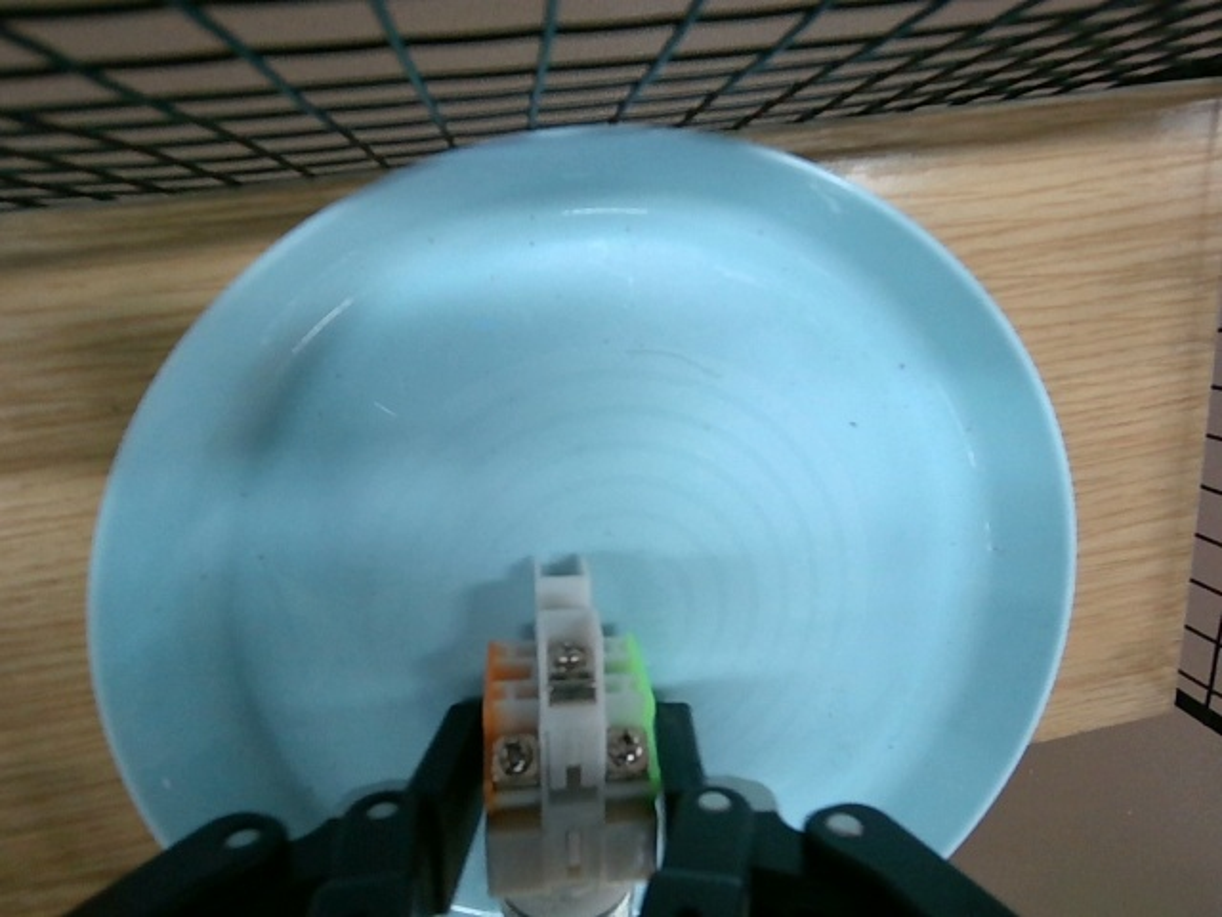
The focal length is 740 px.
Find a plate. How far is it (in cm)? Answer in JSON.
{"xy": [764, 440], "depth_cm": 15.3}
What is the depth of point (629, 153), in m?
0.121
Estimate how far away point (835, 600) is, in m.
0.165
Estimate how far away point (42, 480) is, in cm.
13.6
